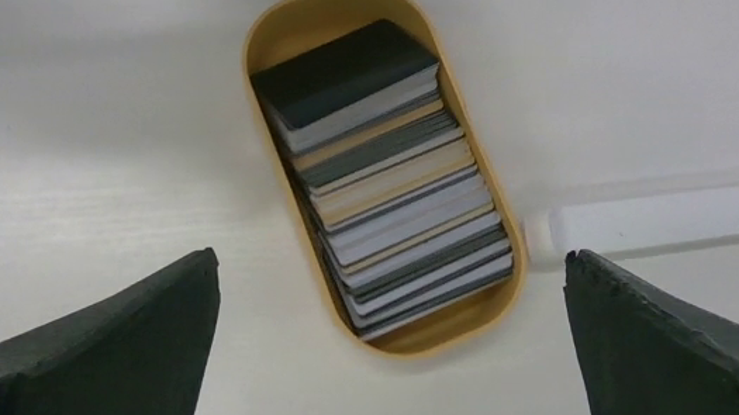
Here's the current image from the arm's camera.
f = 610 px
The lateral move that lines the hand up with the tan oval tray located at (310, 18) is 0.044 m to the left.
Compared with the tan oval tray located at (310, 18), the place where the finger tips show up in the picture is lower.
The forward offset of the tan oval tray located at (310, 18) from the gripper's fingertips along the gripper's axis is 0.192 m.
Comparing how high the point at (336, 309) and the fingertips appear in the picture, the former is lower.
